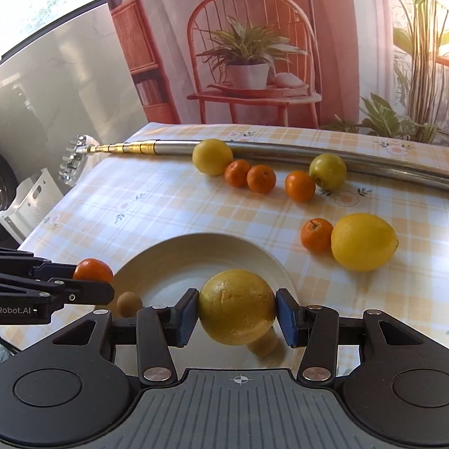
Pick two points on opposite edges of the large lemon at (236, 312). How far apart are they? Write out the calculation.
True span ≈ 3.7 cm
Opposite edges: (236, 269), (236, 345)
Apparent span = 345 − 269 = 76 px
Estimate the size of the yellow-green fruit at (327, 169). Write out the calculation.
True span ≈ 4.7 cm
Opposite edges: (315, 157), (342, 185)
Apparent span = √((342 − 315)² + (185 − 157)²) = 39 px
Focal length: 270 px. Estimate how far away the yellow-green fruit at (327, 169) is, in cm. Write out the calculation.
Depth = focal length × true span / apparent span = 270 × 4.7 / 39 = 32.5 cm
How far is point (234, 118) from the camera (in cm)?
86.7
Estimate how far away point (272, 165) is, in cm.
39.1
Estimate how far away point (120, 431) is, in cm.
3.8
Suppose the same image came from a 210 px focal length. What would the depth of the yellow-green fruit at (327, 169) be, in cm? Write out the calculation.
Depth = focal length × true span / apparent span = 210 × 4.7 / 39 = 25.3 cm
